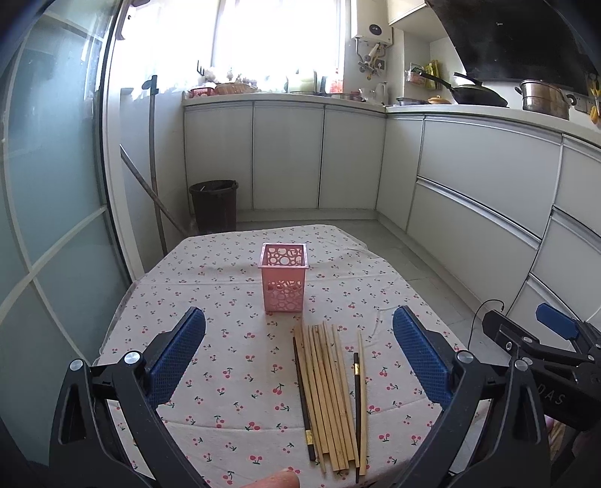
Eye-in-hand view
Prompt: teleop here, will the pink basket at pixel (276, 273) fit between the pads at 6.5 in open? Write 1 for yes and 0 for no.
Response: 1

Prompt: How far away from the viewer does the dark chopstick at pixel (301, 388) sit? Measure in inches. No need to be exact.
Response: Around 10 in.

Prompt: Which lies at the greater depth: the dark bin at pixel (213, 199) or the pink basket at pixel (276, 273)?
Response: The farther one is the dark bin.

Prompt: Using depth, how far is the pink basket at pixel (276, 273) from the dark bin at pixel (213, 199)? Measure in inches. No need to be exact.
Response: About 32 in apart.

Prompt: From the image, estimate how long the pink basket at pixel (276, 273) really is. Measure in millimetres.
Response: 122 mm end to end.

